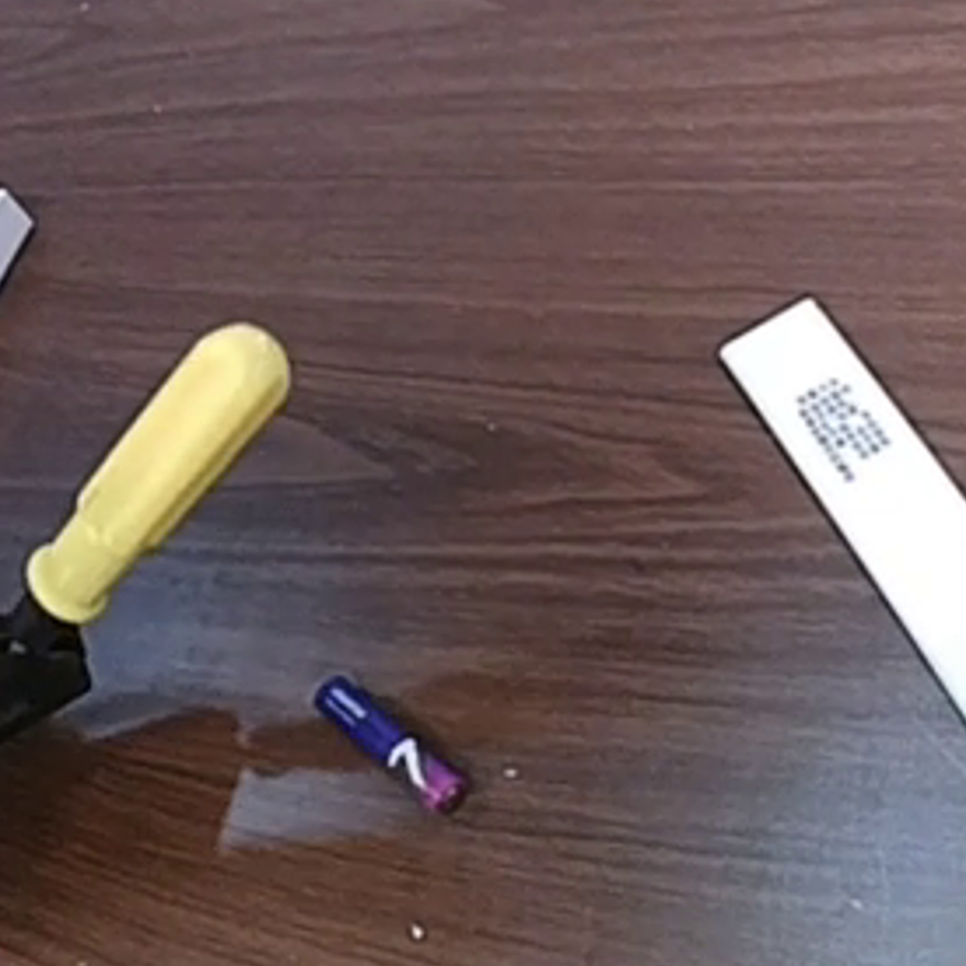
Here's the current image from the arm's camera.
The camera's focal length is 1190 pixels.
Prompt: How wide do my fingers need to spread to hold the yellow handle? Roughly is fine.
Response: 2 centimetres or so.

